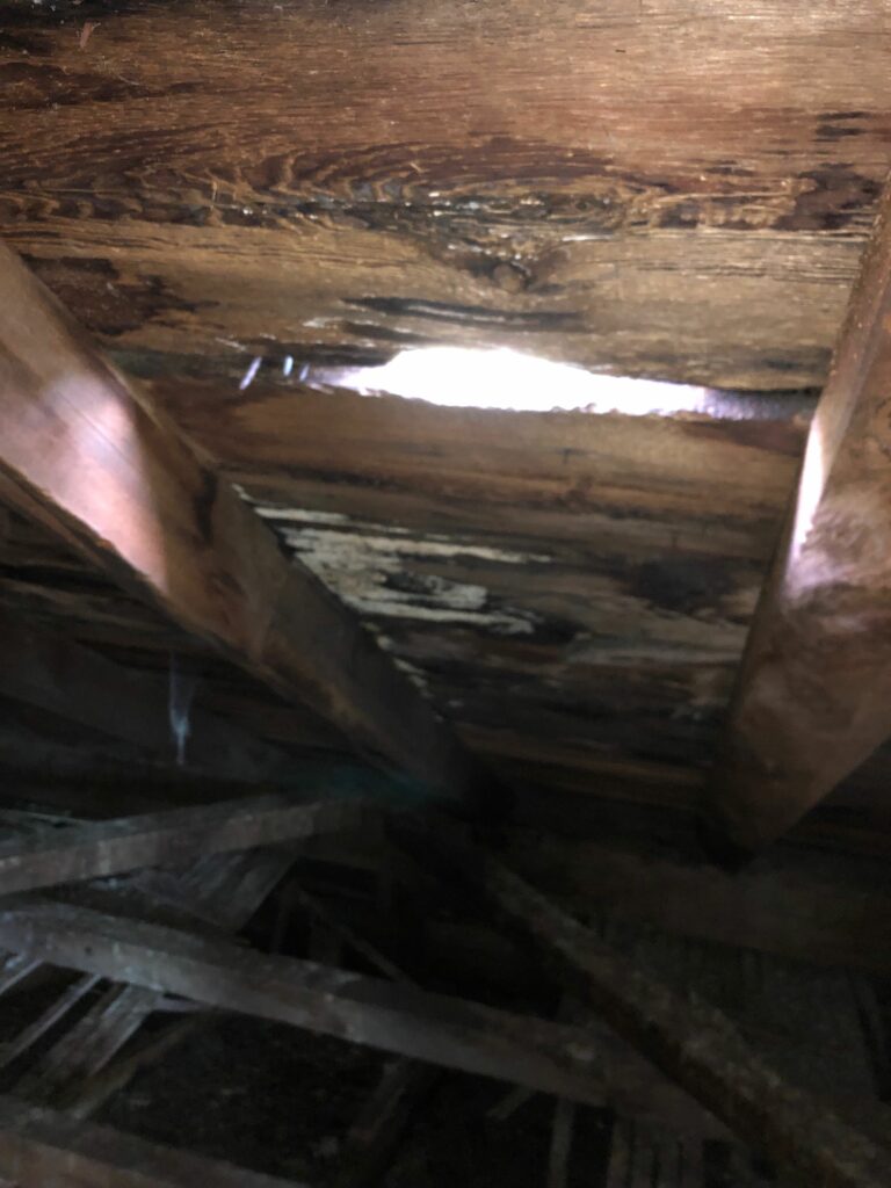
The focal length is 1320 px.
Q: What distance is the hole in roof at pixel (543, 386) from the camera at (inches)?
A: About 39.8 inches.
